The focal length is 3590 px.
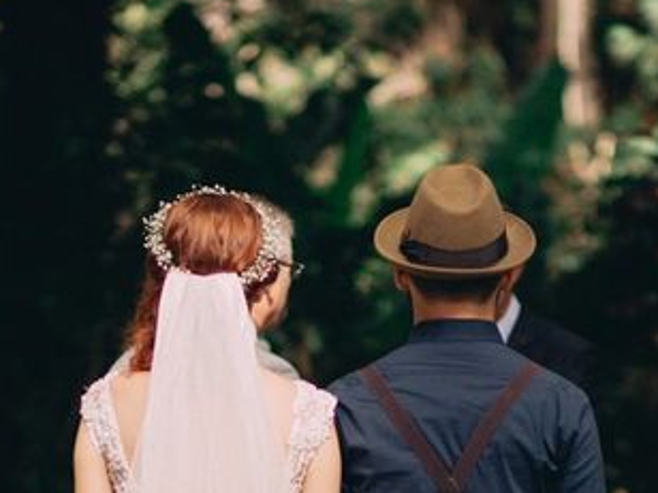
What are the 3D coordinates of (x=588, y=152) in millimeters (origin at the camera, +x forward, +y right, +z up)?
(23693, 1714, 621)

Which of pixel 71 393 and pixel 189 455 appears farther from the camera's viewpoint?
pixel 71 393

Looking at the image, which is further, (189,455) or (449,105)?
(449,105)

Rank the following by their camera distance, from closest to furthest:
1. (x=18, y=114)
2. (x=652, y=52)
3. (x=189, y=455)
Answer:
1. (x=189, y=455)
2. (x=18, y=114)
3. (x=652, y=52)

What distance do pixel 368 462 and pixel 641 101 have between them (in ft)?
64.2

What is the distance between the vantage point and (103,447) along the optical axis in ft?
25.3

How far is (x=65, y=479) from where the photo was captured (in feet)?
52.0

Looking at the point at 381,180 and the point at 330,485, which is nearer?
the point at 330,485

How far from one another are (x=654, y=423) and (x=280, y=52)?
9.86 ft

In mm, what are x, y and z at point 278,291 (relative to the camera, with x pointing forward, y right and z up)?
(8046, -113, -101)

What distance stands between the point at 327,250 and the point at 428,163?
19.7 feet

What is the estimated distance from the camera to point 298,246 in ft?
55.3

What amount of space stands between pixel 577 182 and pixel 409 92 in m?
7.29

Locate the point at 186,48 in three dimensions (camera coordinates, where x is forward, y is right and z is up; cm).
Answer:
(1623, -64, 90)

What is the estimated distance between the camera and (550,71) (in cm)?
1937

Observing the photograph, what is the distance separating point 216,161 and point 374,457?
28.9ft

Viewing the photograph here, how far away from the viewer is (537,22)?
3121 centimetres

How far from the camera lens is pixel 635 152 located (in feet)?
56.4

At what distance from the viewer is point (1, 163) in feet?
50.5

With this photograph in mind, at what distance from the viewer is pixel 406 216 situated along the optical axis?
8.30m

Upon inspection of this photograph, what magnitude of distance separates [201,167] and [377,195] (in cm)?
631

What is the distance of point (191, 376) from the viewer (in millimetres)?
7674

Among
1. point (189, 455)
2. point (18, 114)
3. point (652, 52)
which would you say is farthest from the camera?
point (652, 52)
